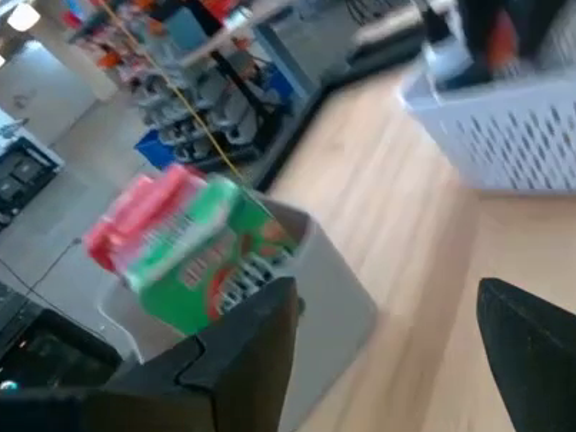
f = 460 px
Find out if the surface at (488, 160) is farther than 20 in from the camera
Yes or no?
No.

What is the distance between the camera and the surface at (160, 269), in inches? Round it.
Depth: 9 in.

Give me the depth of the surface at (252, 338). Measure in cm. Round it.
I'd estimate 8 cm.

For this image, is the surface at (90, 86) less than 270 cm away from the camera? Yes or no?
No.

